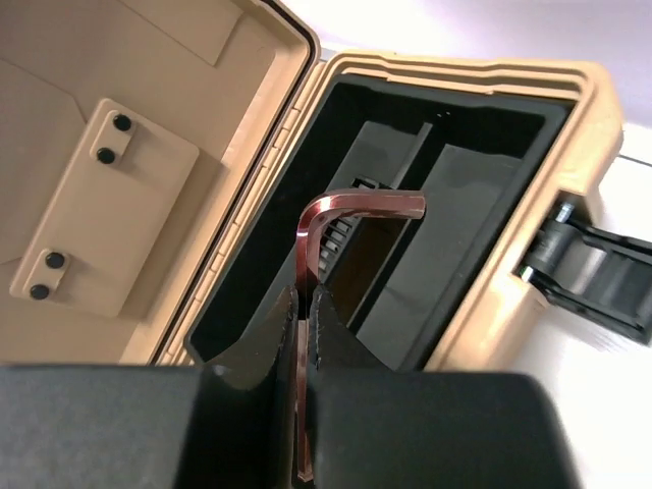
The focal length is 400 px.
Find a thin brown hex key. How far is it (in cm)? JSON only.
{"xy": [405, 204], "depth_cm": 12.4}
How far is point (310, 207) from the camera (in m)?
0.13
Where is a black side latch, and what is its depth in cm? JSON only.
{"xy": [614, 297], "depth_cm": 20.7}
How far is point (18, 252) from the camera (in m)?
0.31
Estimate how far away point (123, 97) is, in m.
0.30
